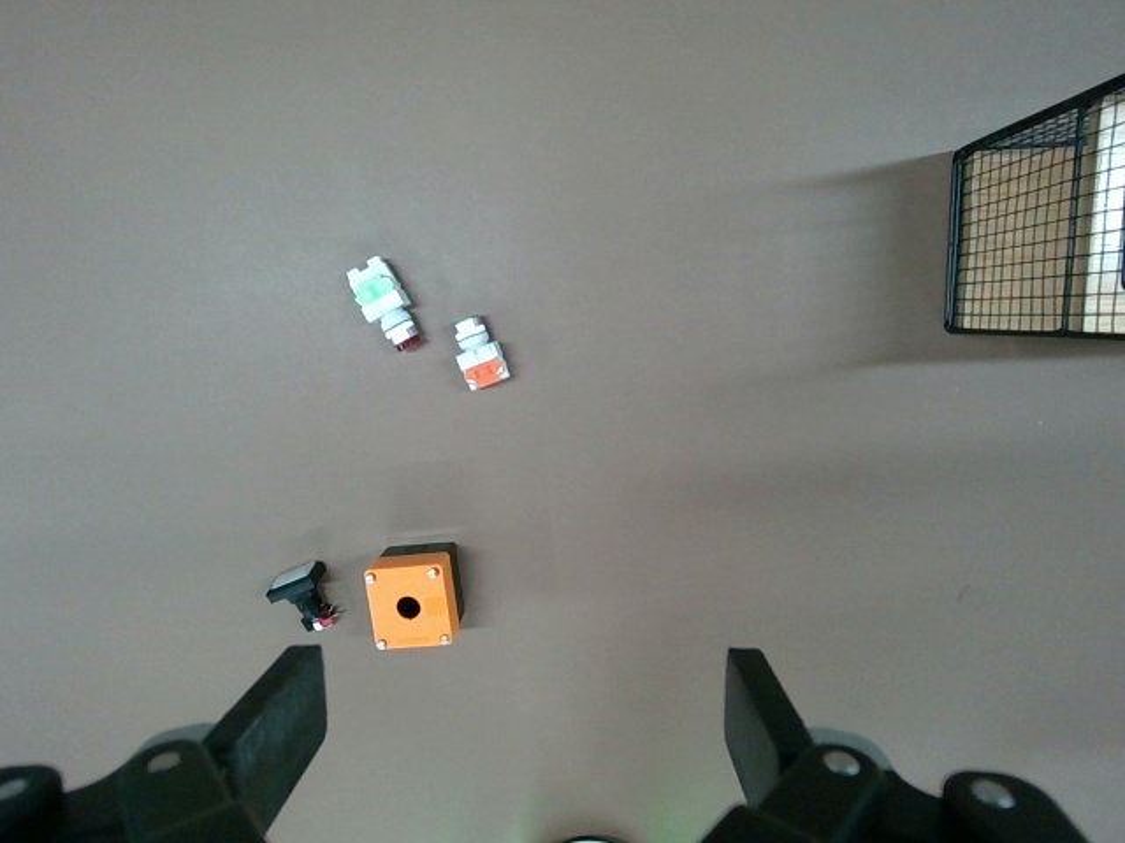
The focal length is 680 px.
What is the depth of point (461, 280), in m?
0.621
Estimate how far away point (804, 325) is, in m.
0.617
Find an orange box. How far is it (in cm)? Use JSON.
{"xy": [415, 605], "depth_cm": 62.0}
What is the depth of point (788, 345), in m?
0.620
